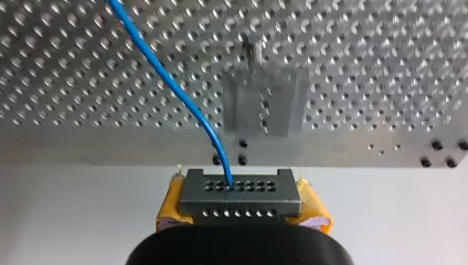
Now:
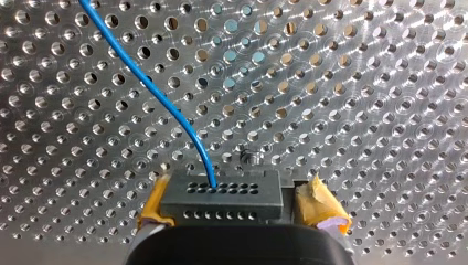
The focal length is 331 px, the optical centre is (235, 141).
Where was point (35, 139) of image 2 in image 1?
[38, 32]
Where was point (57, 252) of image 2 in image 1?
[76, 134]
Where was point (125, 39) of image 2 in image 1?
out of view
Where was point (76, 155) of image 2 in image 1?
[81, 46]
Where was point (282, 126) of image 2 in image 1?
[285, 13]
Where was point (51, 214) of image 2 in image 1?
[66, 103]
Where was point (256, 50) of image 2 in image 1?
out of view
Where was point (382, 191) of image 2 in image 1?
[376, 75]
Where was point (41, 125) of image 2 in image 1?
[41, 17]
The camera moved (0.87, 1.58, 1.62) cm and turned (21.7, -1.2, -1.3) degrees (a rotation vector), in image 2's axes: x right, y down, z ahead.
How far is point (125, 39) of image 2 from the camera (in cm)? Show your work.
Same point in image 1: out of view, so can't triangulate
Estimated depth ≈ 23.2 cm
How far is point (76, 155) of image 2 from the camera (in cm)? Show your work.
Same point in image 1: (81, 46)
Lens distortion: small
With the camera's turn undone = (81, 46) rotated by (-21.7, 1.2, 1.3) degrees = (95, 171)
Parallax in x = 95 - 76 = 19 px
Pixels from centre = 95 - 235 = -140 px
Depth = (focal length × move right - pixels from centre × move ahead) / parallax = (331 × 0.87 - (-140) × 1.62) / 19 = (287.97 - (-226.8)) / 19 = 514.77 / 19 = 27.1 cm
